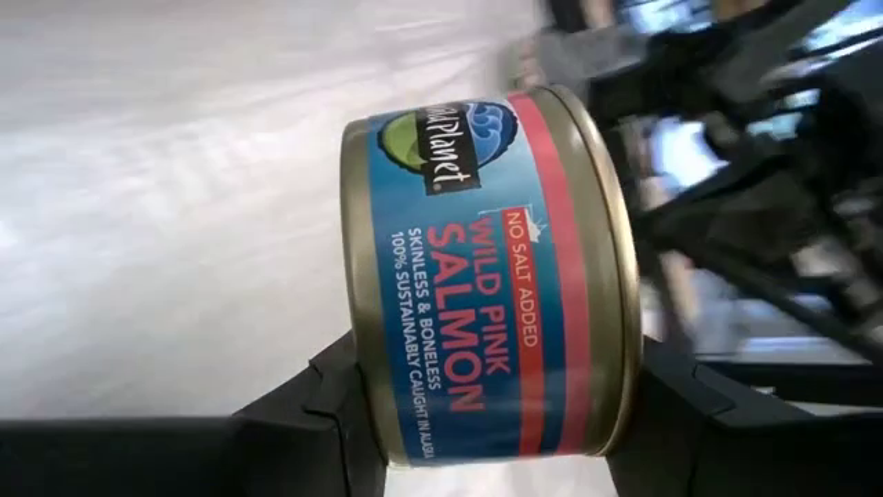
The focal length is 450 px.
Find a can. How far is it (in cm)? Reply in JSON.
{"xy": [489, 247], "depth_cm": 7.0}
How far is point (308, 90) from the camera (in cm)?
26.1
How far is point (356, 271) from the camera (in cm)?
7.2
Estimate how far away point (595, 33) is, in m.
0.52
